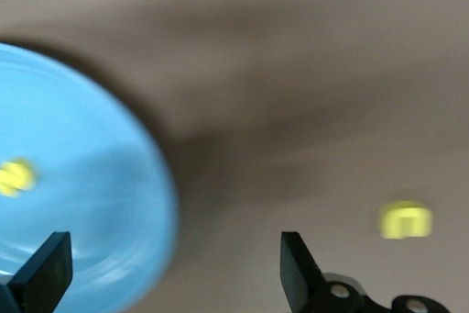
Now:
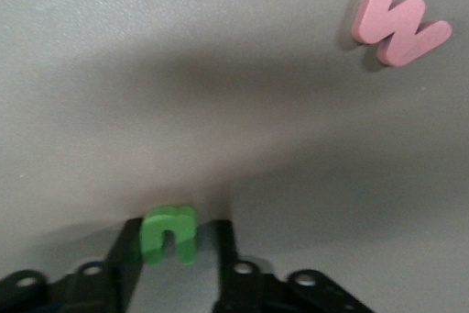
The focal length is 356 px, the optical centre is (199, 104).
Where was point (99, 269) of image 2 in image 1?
on the gripper
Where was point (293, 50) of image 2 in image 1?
out of view
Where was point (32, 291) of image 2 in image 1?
on the gripper
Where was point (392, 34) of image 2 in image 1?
out of view
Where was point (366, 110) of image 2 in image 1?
out of view
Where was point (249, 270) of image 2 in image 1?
on the gripper
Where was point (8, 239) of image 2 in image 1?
[420, 171]
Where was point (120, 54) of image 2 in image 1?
out of view
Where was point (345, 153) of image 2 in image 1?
out of view
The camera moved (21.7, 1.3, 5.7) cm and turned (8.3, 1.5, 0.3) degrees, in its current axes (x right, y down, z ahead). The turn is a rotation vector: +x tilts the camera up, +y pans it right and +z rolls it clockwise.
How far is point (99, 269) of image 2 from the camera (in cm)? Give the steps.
Same point in image 1: it moves with the camera, so can't triangulate
Depth by eye ≈ 11.7 cm
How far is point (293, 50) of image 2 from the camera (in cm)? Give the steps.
Same point in image 1: out of view, so can't triangulate
Depth by eye ≈ 14.0 cm
